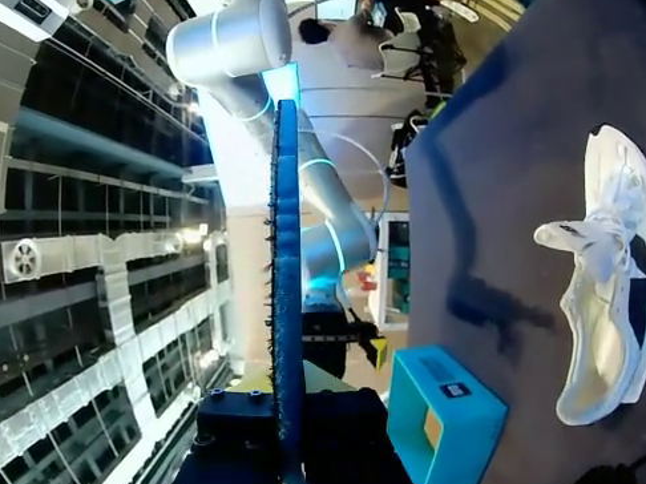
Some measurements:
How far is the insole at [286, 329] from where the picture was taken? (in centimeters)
7.3 cm.
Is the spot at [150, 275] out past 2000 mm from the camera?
Yep.
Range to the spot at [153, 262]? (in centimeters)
537.3 cm.
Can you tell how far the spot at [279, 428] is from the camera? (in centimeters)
6.5 cm.
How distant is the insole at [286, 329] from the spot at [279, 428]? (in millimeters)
30 mm.
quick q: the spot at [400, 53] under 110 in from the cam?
Yep.
